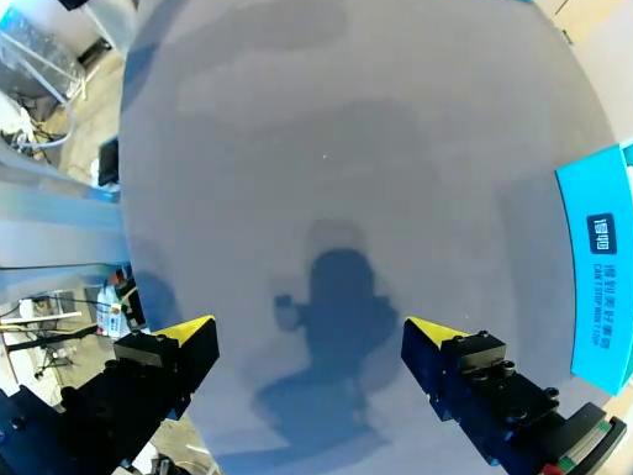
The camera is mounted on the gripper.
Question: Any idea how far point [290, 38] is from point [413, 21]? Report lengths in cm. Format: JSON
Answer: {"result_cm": 19.8}

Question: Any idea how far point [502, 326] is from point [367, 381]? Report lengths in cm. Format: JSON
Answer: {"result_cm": 19.4}

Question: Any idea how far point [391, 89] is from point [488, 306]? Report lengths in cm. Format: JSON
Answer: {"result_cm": 30.1}

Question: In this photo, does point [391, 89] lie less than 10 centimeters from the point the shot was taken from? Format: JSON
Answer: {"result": false}

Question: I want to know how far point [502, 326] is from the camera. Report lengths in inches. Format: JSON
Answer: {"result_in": 10.5}

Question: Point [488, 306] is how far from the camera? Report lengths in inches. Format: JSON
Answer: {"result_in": 10.6}

